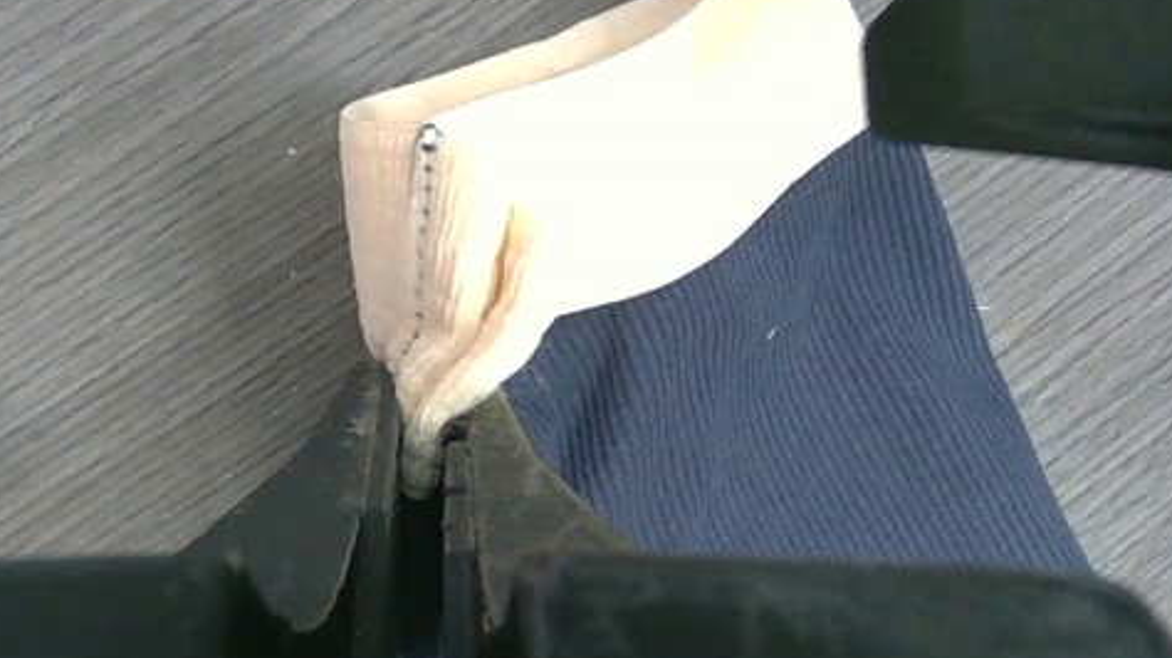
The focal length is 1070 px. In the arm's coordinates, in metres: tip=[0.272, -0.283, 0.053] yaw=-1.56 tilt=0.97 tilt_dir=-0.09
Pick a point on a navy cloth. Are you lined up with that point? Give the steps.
Navy cloth: pixel (772, 414)
Spot straight below the gripper: (389, 388)
Offset right in the image: about 0.069 m
Offset up in the image: about -0.005 m
Image right, in the arm's axes = (cos(yaw), sin(yaw)) = (cos(-1.56), sin(-1.56)) = (0.011, -1.000)
Image up, in the arm's axes = (-sin(yaw), cos(yaw)) = (1.000, 0.011)
Move = offset right * image right + offset up * image up = 0.069 * (0.011, -1.000) + (-0.005) * (1.000, 0.011) = (-0.004, -0.069) m
New position = tip + move = (0.272, -0.283) + (-0.004, -0.069) = (0.268, -0.352) m
Length of the move = sqrt((-0.004)^2 + (-0.069)^2) = 0.069 m
Lined up (within 0.02 m)? 0.069 >= 0.02, so no
